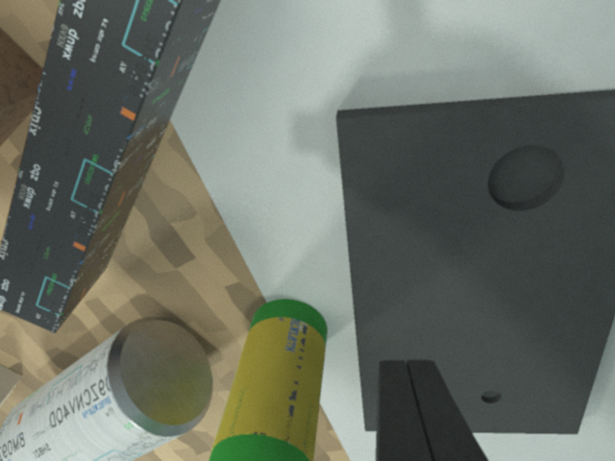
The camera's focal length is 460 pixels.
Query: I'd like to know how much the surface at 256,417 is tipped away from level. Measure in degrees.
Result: 90 deg
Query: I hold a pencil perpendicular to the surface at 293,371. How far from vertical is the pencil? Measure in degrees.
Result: 90 deg
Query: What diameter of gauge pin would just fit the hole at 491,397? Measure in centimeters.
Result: 1 cm
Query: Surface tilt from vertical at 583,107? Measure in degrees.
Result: 90 deg
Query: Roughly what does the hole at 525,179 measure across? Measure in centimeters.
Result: 3 cm
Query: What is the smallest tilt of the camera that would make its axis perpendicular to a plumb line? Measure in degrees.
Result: 57 deg
